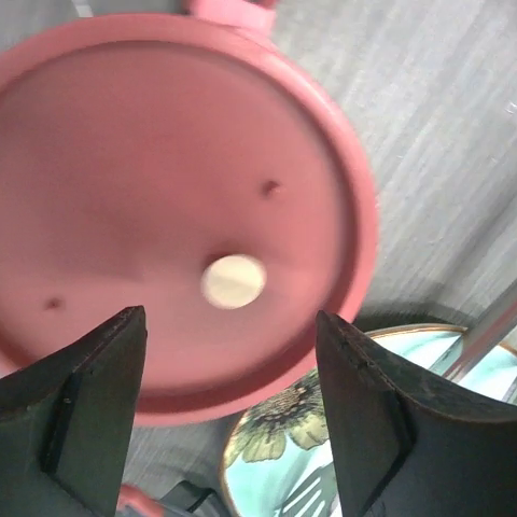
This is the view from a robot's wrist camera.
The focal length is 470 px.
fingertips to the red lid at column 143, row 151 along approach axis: 3.5 centimeters
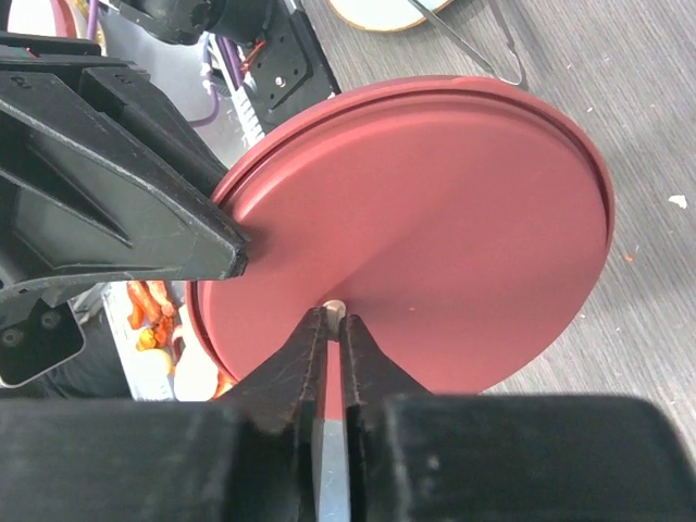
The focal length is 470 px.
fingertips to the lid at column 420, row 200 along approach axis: 1.3 centimeters
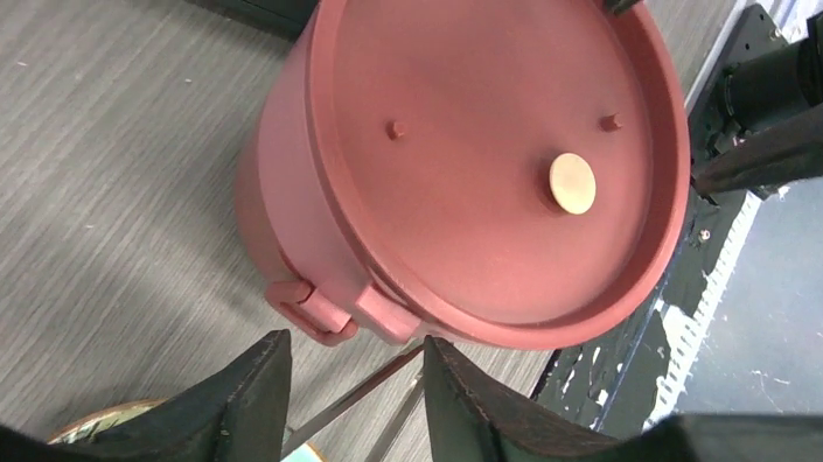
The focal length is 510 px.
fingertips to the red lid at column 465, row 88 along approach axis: 6.8 centimeters
